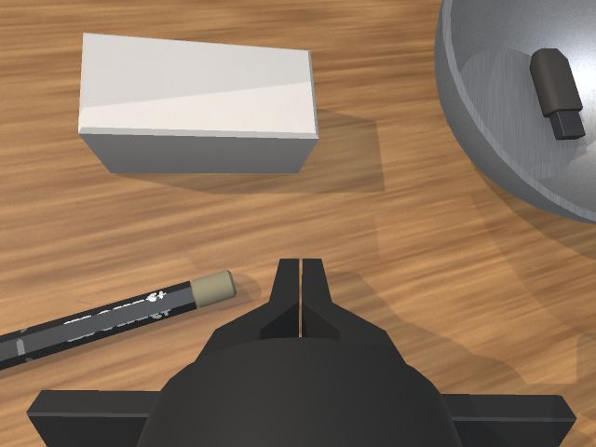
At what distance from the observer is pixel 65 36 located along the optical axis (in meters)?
0.132

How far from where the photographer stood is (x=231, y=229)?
0.424 ft

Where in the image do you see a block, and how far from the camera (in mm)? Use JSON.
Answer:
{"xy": [196, 106], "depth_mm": 102}

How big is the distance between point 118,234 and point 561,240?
0.181 meters

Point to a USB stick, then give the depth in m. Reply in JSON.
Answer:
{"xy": [557, 93], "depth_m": 0.158}

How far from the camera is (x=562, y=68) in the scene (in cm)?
16.2

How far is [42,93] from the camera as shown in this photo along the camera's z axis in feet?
0.412

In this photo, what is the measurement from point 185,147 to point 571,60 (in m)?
0.185

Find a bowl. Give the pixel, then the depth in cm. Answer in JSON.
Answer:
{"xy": [512, 98], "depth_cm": 16.6}

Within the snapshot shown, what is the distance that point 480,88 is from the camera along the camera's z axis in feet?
0.535

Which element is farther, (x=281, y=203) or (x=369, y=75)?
(x=369, y=75)

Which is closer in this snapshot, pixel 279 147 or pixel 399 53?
pixel 279 147

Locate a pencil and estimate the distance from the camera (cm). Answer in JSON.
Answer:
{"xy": [113, 318], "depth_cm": 10.7}

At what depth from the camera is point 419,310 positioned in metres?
0.138

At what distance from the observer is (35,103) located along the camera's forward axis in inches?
4.90

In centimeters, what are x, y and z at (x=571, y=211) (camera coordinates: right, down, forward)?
(8.6, -0.4, 11.4)

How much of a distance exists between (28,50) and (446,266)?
175 millimetres

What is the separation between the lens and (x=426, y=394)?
61 millimetres

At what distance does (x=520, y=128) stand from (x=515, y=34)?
0.154 ft

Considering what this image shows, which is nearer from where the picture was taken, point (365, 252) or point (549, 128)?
point (365, 252)

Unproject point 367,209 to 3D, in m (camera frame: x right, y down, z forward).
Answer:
(0.027, -0.005, 0.142)
